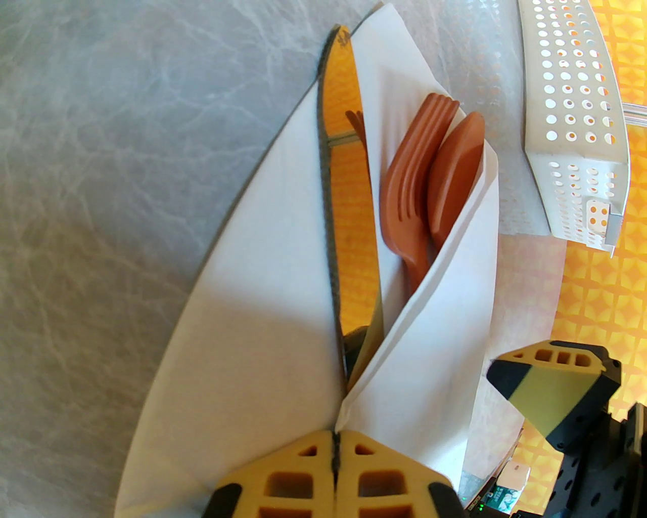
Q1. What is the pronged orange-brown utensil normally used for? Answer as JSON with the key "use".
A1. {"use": "eating food"}

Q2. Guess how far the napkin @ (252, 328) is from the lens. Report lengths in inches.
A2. 2.7 inches

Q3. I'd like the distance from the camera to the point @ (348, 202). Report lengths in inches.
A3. 3.1 inches

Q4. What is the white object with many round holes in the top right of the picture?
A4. a perforated white container or casing

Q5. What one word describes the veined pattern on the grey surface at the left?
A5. marbled

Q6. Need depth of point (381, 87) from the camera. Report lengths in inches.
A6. 3.3 inches

